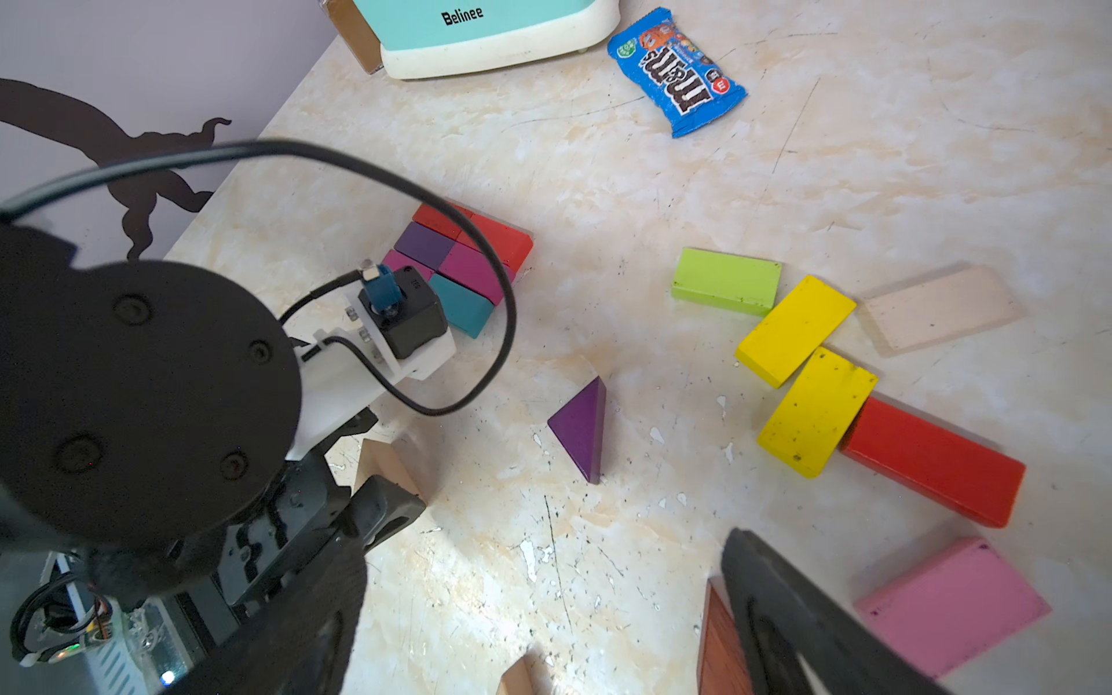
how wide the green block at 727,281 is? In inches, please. 1.3
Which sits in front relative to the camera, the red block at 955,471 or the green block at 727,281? red block
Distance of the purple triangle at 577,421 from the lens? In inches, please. 9.1
